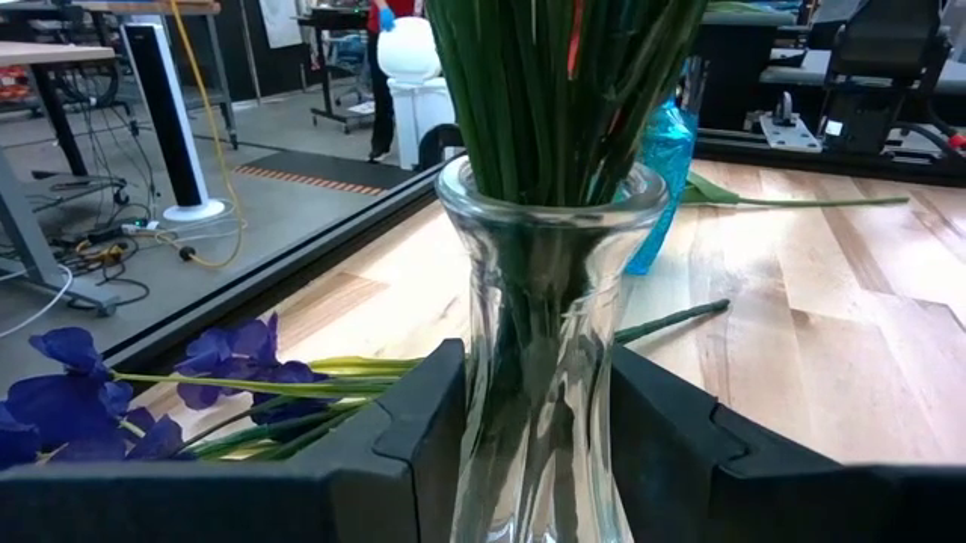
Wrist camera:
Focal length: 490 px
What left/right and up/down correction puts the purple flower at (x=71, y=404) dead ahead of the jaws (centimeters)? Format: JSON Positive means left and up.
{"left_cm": 12.4, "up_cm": -2.3}

